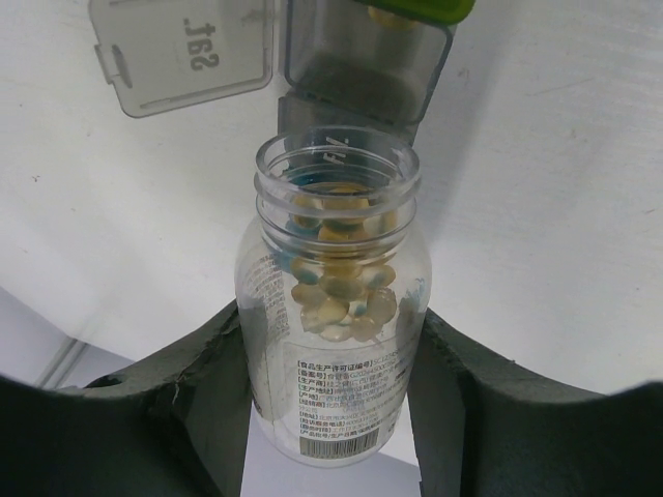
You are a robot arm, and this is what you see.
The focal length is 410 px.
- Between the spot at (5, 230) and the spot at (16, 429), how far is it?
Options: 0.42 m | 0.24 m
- 0.42 m
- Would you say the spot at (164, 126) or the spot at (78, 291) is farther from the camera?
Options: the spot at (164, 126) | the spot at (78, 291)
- the spot at (78, 291)
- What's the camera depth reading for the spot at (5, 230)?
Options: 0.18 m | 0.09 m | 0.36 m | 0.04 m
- 0.36 m
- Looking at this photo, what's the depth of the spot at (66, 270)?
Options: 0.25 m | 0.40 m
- 0.40 m
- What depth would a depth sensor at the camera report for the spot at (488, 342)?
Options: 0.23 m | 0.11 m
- 0.23 m
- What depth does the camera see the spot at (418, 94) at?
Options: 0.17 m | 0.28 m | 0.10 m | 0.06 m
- 0.10 m
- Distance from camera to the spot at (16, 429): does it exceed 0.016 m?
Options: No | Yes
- Yes
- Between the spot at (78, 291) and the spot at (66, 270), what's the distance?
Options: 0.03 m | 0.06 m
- 0.06 m
